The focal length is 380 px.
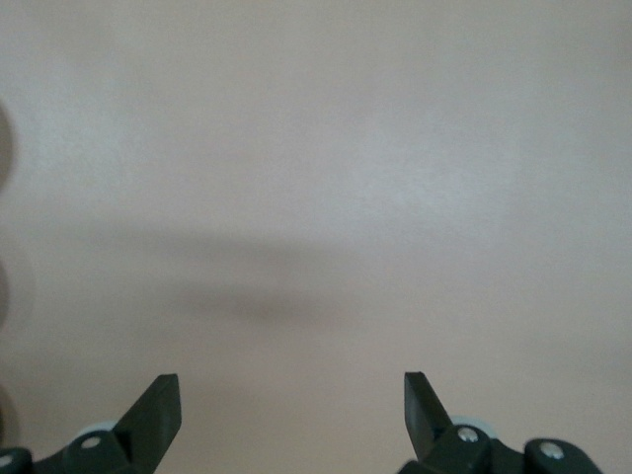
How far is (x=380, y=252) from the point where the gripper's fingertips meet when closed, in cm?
33.4

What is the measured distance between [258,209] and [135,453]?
0.38m

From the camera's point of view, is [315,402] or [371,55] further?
[315,402]

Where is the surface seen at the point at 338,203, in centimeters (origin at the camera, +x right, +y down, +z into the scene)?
(2.5, -4.3, 47.8)

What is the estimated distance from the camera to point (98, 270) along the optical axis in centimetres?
50.1

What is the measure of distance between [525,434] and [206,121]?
573 mm

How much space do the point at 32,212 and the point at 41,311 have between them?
133 mm

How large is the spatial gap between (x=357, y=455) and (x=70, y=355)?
0.41 metres

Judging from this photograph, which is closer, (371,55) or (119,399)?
(371,55)

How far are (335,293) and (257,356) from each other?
0.13 metres

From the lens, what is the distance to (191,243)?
492 millimetres

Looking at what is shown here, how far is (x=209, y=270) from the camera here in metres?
0.49

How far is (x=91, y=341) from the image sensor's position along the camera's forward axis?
511mm

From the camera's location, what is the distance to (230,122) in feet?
1.55

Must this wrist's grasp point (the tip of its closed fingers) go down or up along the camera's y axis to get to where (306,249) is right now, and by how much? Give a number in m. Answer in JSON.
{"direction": "up", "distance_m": 0.046}

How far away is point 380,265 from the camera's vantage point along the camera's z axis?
48.4cm

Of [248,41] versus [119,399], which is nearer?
[248,41]

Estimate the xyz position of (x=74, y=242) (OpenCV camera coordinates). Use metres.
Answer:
(-0.321, 0.005, 0.498)

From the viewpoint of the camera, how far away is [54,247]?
0.50 metres

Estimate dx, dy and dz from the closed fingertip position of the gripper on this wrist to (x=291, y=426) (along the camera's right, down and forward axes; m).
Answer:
(-0.025, 0.192, 0.345)

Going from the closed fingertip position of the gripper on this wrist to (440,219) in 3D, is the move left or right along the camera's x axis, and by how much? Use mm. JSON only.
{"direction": "right", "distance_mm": 163}

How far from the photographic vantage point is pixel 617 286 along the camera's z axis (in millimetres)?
469

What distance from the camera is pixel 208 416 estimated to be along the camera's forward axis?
0.51 m

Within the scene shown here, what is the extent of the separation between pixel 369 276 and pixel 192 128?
29.0 cm

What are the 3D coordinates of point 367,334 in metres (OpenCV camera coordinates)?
(0.064, 0.124, 0.494)
